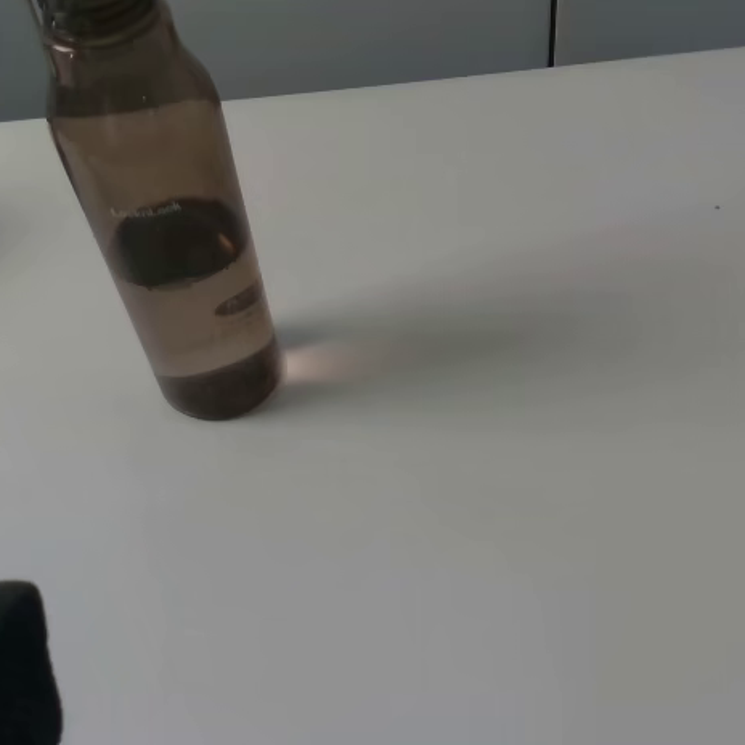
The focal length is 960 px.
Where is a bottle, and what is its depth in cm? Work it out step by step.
Position in the image: (135, 109)
Opposite edges: (82, 208), (236, 172)
Apparent size = √((236 - 82)² + (208 - 172)²) = 158 px
Actual size ≈ 6.3 cm
Distance from the camera = focal length × actual size / apparent size = 960 × 6.3 / 158 = 38.3 cm
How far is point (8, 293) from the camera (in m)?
0.549
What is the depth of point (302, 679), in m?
0.386
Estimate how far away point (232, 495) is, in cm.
44.8
